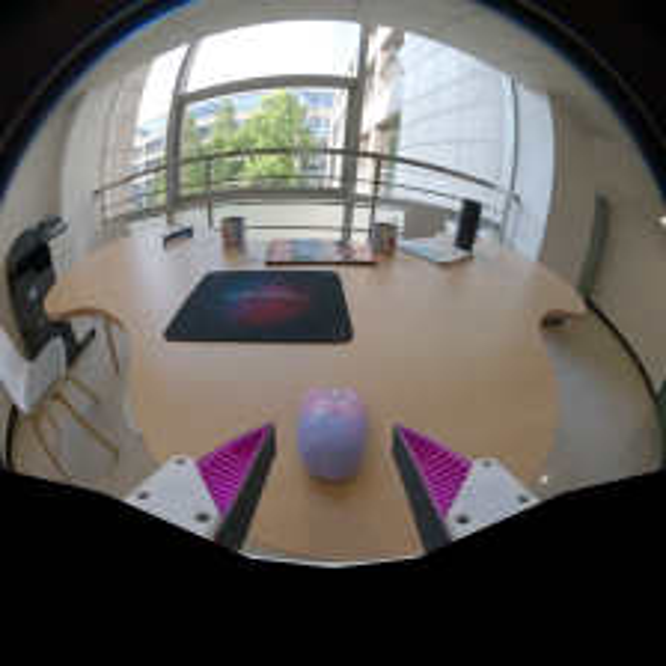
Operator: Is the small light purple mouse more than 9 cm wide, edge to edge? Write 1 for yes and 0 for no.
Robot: 0
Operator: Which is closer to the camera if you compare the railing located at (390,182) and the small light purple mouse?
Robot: small light purple mouse
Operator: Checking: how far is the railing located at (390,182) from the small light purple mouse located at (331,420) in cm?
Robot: 198.4
